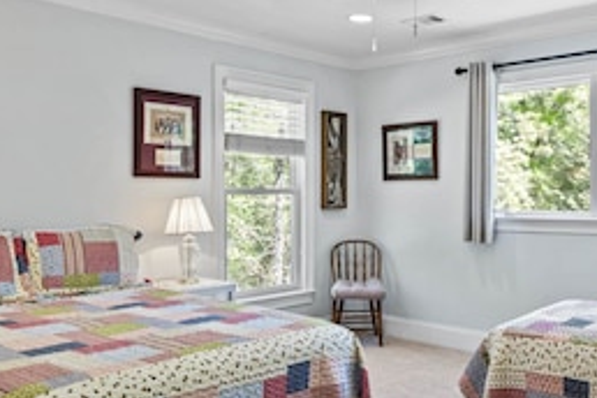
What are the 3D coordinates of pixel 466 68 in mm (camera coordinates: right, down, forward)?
(1348, -1032, 5071)

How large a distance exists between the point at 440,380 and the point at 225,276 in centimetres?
180

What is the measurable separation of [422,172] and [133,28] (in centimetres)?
245

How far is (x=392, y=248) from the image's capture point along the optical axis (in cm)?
575

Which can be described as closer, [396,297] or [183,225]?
[183,225]

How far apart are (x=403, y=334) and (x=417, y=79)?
86.4 inches

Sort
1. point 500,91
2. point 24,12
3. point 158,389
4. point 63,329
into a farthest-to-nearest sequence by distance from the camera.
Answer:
1. point 500,91
2. point 24,12
3. point 63,329
4. point 158,389

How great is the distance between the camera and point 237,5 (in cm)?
443

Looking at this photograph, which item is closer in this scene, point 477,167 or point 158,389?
point 158,389

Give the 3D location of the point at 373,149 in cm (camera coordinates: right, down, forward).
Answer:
(71, -44, 588)

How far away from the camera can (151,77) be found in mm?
4702

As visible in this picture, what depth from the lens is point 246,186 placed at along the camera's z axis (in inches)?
210

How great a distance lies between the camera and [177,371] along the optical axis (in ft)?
7.60

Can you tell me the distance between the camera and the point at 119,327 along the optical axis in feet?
9.54

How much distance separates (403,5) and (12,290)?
2816mm

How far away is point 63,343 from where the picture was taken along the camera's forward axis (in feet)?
8.67

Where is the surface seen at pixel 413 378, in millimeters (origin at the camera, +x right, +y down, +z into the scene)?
(807, 1234, 4423)

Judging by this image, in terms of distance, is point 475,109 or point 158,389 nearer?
point 158,389

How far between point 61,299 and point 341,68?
10.6 ft

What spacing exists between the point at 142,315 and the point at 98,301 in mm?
530

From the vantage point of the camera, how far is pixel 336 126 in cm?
585

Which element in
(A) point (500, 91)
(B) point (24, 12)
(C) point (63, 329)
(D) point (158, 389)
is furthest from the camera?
(A) point (500, 91)

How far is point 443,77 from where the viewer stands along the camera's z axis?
5303mm
